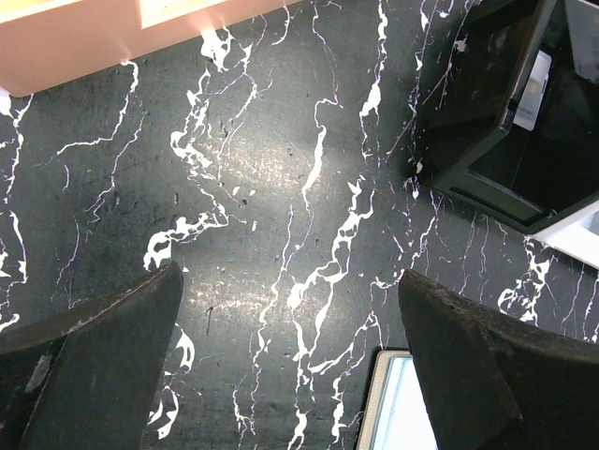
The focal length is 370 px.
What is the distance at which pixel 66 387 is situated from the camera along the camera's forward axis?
0.245 ft

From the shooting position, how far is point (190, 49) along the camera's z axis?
0.786ft

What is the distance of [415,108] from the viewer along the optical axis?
0.30 m

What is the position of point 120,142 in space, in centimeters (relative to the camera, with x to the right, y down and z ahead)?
(-11.0, -5.4, 23.2)

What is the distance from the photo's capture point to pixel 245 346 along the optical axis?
274 millimetres

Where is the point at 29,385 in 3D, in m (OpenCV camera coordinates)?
(-0.047, 0.028, 0.064)

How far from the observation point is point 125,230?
0.24 m

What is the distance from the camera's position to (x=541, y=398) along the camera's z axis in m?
0.06

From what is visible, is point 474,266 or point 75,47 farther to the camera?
point 474,266

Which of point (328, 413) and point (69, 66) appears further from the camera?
point (328, 413)

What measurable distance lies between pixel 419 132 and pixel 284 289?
169 millimetres

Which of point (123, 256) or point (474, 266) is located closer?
point (123, 256)

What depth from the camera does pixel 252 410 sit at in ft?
0.92

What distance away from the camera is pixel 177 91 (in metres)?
0.24

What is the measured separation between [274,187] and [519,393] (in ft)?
0.71

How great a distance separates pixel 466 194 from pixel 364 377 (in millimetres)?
171

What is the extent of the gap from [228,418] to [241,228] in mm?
145
